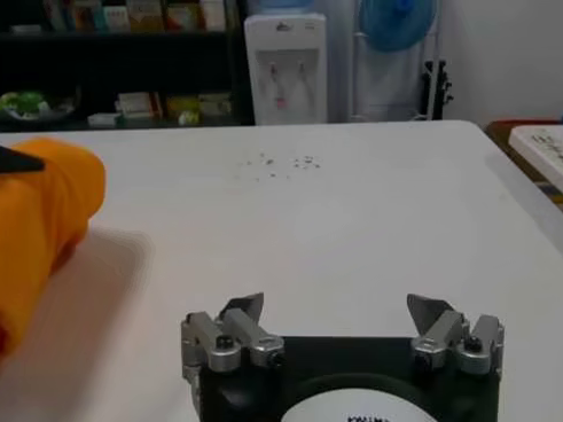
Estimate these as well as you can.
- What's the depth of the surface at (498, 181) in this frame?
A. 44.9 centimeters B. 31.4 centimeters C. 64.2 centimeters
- A
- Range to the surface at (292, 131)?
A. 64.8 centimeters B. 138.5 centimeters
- A
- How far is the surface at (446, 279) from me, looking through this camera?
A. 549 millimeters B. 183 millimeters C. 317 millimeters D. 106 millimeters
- C
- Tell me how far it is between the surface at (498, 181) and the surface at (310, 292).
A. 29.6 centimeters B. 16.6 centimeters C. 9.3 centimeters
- A
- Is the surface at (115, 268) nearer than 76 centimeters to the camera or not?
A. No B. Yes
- B
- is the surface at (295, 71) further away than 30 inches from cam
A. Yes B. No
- A
